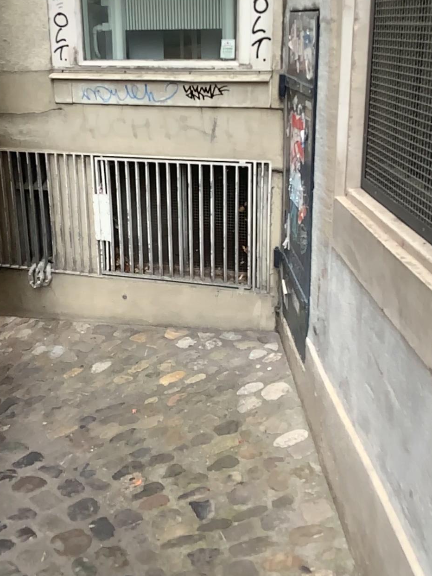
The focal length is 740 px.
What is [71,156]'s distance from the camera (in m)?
3.47

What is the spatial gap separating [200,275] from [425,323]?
215cm

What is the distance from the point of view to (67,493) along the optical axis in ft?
7.93

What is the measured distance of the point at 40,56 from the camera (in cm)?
331

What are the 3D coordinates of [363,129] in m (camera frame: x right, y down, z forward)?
(0.41, -0.44, 2.05)

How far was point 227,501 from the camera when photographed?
92.5 inches

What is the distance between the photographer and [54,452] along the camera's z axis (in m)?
2.66

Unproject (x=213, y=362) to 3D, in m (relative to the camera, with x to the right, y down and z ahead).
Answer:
(-0.01, 0.32, 3.22)

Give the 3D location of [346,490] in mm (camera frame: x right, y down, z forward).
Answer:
(367, 573, 2147)

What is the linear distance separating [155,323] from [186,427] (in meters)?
0.92

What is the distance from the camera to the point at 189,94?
10.4 ft

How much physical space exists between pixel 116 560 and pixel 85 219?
1836 mm

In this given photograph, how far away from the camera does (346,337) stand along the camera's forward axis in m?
2.15

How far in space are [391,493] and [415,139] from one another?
82 cm

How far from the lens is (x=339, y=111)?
212 cm

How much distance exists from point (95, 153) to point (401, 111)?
1.90 m

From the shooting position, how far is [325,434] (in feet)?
7.87

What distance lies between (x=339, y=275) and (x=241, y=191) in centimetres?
126
